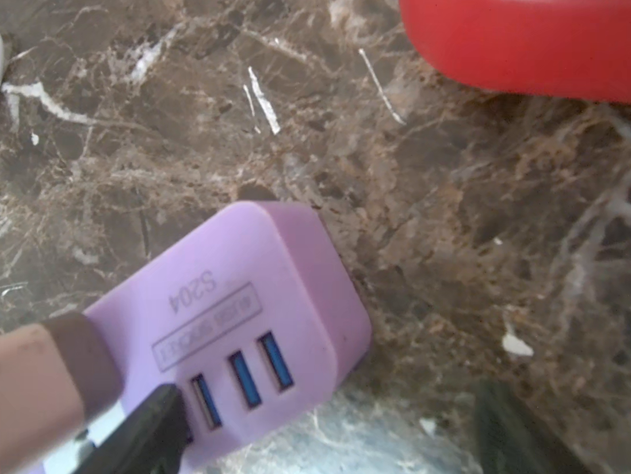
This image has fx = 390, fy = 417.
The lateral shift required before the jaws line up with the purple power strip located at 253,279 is 2 cm to the left.
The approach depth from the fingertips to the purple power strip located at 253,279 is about 1 cm.
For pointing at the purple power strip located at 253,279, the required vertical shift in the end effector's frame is up.
